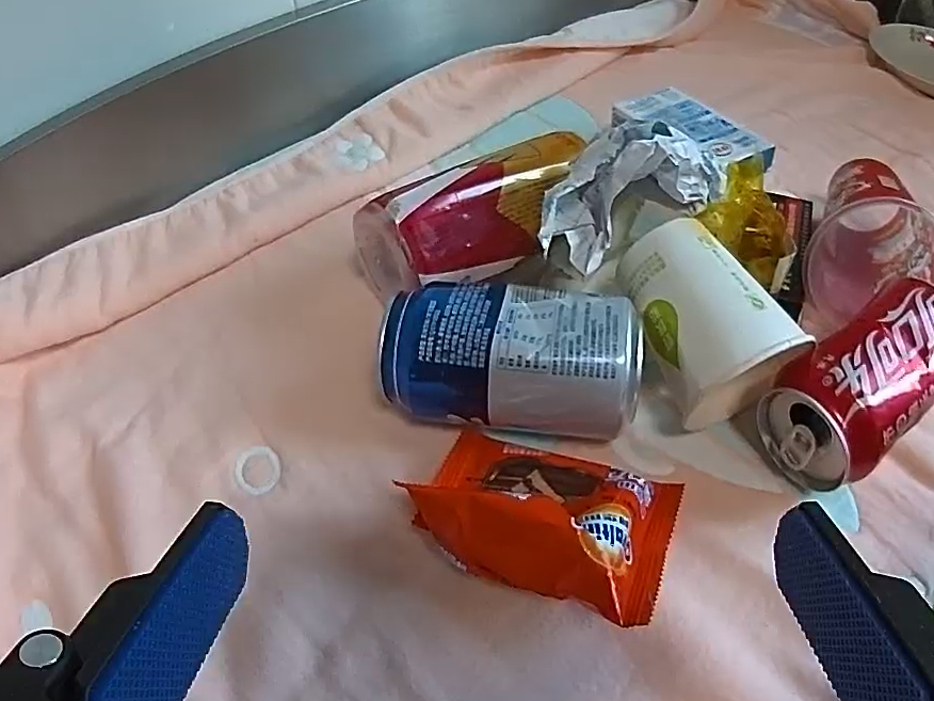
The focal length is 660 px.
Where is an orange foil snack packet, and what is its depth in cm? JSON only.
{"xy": [521, 518], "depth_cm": 23.3}
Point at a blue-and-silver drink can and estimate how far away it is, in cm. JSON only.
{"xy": [528, 359], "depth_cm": 27.0}
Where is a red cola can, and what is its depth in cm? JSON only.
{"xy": [836, 407], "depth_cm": 24.6}
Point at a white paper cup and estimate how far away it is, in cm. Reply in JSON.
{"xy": [718, 334], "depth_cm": 27.0}
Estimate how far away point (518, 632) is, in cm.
24.3
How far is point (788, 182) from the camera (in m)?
0.459
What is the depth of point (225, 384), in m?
0.339
